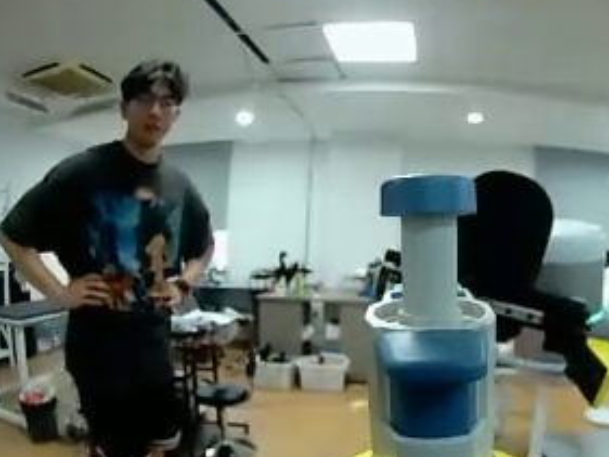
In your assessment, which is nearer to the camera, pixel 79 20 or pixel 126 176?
pixel 126 176

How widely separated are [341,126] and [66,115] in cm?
304.6

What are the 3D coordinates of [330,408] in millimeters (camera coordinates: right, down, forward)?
(154, 1321, 3230)

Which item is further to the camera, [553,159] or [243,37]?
[553,159]

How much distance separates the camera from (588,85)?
316.7 centimetres

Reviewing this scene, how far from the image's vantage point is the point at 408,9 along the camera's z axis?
2.54 metres

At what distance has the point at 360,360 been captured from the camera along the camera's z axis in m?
3.82

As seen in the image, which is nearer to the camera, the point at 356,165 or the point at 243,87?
the point at 243,87

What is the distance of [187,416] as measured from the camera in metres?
2.51

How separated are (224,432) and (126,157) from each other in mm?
1936

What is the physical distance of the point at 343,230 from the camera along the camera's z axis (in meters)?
5.32

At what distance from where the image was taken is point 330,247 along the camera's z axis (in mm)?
5330

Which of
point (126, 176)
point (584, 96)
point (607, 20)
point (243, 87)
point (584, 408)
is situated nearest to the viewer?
point (126, 176)

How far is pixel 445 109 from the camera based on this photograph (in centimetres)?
408.3

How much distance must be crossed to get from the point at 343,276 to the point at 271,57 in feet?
8.80

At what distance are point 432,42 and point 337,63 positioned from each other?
0.85 m

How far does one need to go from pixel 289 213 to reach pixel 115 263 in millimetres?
4449

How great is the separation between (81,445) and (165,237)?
6.482ft

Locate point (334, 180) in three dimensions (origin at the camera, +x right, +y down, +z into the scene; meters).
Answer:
(0.345, -0.556, 5.391)

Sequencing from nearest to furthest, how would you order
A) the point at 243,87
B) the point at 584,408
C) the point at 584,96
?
1. the point at 584,408
2. the point at 584,96
3. the point at 243,87

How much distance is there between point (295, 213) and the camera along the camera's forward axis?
5.55 meters

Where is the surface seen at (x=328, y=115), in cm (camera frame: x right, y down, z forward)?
(20.9, -116.1, 467.4)

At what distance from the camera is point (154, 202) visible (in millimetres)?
1212
